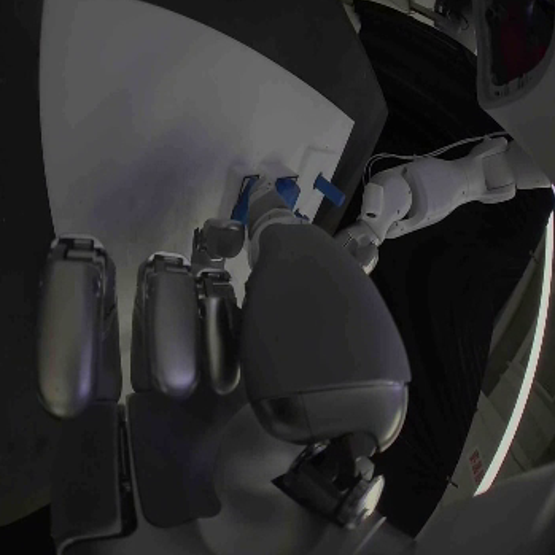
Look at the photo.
Give me the range from the camera to the surface at (105, 110).
Approximately 5.6cm.
How far into the scene is the surface at (131, 96), counting from the camera?
Approximately 6.2cm.
Estimate depth: the surface at (301, 23).
Approximately 11.5cm.
